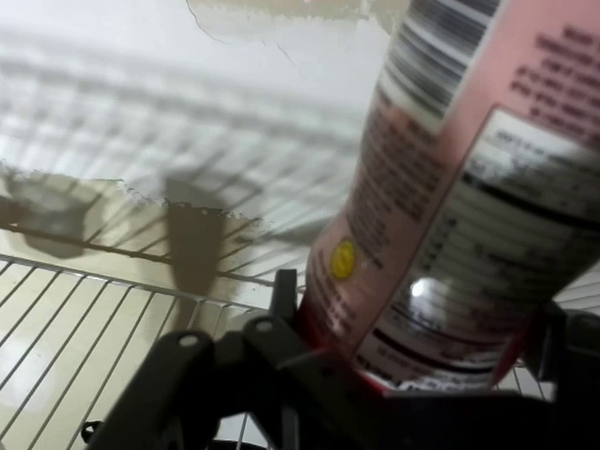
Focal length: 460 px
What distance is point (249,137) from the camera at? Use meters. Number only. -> 0.411
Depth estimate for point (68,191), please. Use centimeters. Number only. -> 46.5
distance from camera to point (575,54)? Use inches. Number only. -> 3.3
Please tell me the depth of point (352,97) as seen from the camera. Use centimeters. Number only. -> 37.9
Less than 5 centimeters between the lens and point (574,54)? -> no
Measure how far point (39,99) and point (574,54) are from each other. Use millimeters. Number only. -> 441
